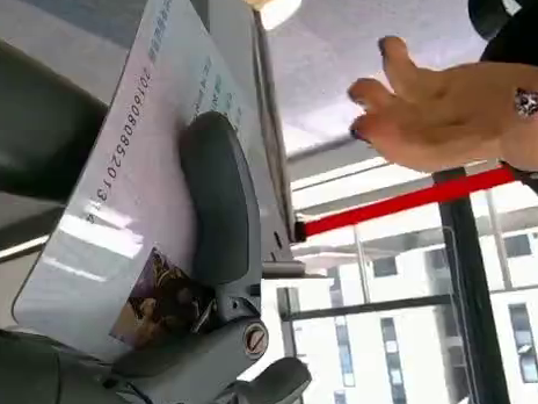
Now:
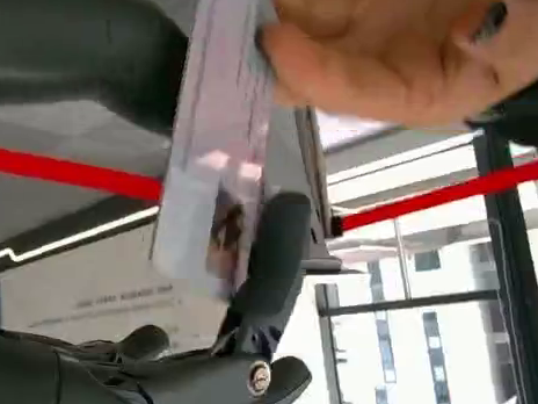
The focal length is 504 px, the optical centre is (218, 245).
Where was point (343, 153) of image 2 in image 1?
[305, 161]
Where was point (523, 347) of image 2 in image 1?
[475, 350]
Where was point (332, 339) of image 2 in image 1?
[293, 344]
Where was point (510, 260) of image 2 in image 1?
[463, 266]
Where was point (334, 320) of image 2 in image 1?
[295, 325]
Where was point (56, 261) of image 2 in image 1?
[11, 266]
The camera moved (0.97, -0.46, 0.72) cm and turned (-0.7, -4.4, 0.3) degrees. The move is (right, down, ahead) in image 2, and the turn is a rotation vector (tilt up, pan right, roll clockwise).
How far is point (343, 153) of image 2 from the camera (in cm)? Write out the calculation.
Same point in image 1: (305, 161)
Lens distortion: small
With the camera's turn undone = (305, 161) rotated by (0.7, 4.4, -0.3) degrees = (345, 153)
Parallax in x = 345 − 343 = 2 px, too small to triangulate
Depth by eye ≈ 372.1 cm
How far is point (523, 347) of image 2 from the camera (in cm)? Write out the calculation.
Same point in image 1: (475, 350)
Lens distortion: small
With the camera's turn undone = (475, 350) rotated by (0.7, 4.4, -0.3) degrees = (526, 347)
Parallax in x = 526 − 523 = 3 px, too small to triangulate
Depth by eye ≈ 296.1 cm
